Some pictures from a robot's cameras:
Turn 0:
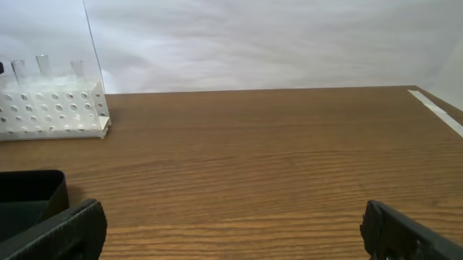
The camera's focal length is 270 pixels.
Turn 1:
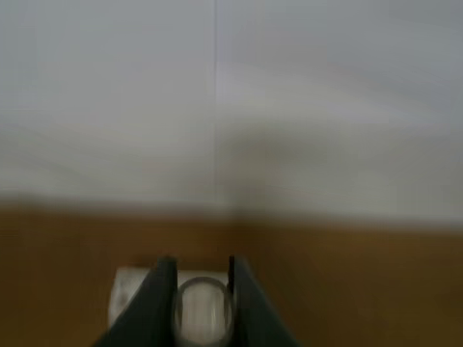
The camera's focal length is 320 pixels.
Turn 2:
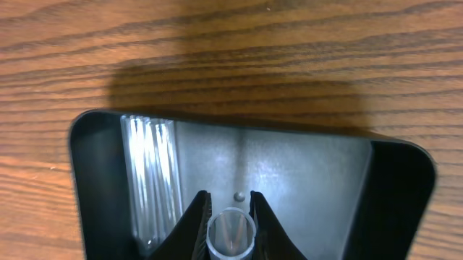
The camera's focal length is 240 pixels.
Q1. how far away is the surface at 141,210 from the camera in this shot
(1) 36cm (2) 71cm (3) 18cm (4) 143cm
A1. (3) 18cm

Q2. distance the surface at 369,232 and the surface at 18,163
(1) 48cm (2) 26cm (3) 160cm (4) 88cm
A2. (2) 26cm

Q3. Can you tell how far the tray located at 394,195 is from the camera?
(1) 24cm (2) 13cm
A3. (2) 13cm

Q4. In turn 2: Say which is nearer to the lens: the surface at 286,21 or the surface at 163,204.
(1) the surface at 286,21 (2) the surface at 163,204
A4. (1) the surface at 286,21

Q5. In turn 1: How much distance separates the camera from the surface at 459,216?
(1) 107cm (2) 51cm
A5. (2) 51cm

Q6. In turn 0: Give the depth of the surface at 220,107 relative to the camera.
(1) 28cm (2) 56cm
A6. (2) 56cm

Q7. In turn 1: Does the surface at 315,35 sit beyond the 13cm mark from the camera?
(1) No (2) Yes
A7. (2) Yes

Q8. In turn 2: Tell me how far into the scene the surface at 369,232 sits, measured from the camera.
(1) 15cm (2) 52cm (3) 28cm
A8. (1) 15cm

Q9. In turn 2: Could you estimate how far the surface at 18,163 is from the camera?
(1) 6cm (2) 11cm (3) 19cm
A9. (3) 19cm

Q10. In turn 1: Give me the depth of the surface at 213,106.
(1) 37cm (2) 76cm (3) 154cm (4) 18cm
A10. (1) 37cm

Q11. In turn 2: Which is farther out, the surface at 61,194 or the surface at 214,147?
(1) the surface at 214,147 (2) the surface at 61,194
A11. (2) the surface at 61,194

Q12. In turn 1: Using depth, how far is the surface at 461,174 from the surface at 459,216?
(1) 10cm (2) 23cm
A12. (1) 10cm

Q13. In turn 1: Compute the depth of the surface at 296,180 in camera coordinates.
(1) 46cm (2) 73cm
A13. (1) 46cm

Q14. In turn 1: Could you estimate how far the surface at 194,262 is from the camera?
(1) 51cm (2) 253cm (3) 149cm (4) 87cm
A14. (1) 51cm

